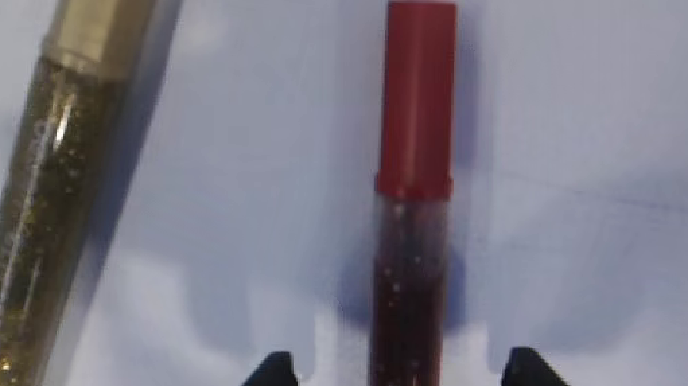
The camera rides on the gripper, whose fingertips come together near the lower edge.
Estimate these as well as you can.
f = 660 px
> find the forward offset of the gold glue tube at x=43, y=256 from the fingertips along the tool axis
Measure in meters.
about 0.007 m
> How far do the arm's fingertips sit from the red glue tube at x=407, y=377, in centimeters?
about 0.3 cm
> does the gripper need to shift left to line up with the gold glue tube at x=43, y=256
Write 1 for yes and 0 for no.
1
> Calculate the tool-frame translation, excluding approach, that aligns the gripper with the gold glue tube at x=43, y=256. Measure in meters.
left 0.062 m, up 0.020 m
